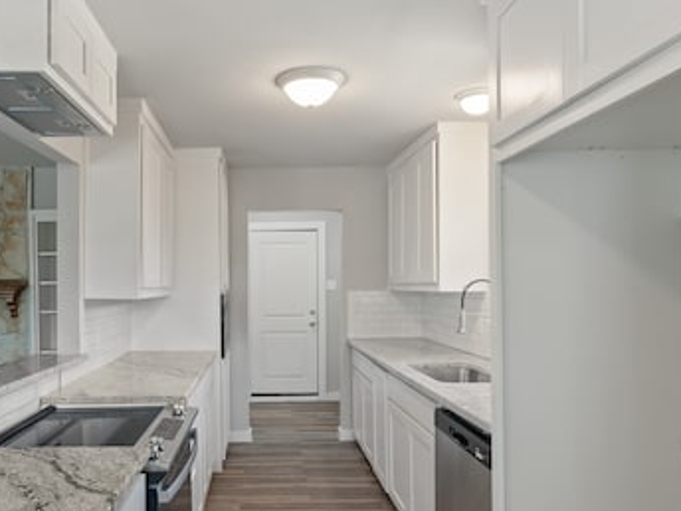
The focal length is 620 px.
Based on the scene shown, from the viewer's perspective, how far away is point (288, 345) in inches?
301

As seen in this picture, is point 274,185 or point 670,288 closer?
point 670,288

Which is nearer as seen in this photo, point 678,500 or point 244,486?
point 678,500

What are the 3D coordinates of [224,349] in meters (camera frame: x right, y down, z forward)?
(-0.89, 0.72, 4.58)

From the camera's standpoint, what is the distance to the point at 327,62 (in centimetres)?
284

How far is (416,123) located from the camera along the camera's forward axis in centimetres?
402

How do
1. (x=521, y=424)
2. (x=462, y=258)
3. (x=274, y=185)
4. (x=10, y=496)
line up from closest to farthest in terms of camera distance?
(x=10, y=496)
(x=521, y=424)
(x=462, y=258)
(x=274, y=185)

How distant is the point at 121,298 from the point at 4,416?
1.08 m

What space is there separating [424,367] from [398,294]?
166 centimetres

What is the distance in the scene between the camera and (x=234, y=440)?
5137mm

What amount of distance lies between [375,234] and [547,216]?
334 centimetres

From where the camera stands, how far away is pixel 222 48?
2.60 m

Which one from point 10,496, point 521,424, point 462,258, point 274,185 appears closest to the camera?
point 10,496

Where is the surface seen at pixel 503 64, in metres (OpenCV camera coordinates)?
(0.49, -0.58, 2.04)

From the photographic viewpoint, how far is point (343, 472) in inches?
172

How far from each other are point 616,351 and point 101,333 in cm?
266

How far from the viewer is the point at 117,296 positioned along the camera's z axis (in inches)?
121

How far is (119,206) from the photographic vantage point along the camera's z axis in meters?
3.13

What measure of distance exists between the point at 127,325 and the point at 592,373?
10.2 ft

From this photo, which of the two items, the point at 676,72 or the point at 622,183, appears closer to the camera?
the point at 676,72

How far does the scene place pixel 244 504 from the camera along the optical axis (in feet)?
12.0

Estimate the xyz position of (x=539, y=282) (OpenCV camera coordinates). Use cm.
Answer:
(62, 9, 206)

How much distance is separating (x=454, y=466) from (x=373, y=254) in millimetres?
3047
